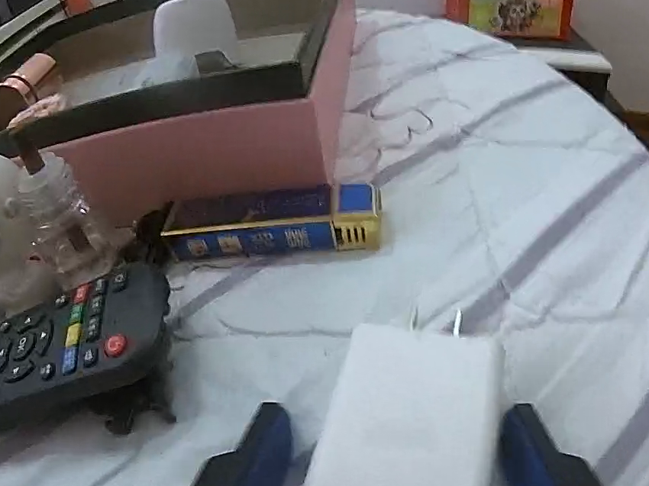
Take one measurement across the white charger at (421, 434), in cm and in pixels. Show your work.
True size ≈ 3.7 cm
Endpoints: (325, 420), (495, 446)
Size in pixels = sqrt((495 - 325)^2 + (446 - 420)^2) = 172 px
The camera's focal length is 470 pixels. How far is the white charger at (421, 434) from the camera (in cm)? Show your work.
Depth = focal length * true size / size in pixels = 470 * 3.7 / 172 = 10.1 cm
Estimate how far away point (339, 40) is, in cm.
21.6
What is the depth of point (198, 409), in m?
0.124
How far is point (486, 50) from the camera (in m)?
0.270
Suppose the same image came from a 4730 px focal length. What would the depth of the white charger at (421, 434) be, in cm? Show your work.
Depth = focal length * true size / size in pixels = 4730 * 3.7 / 172 = 101.8 cm
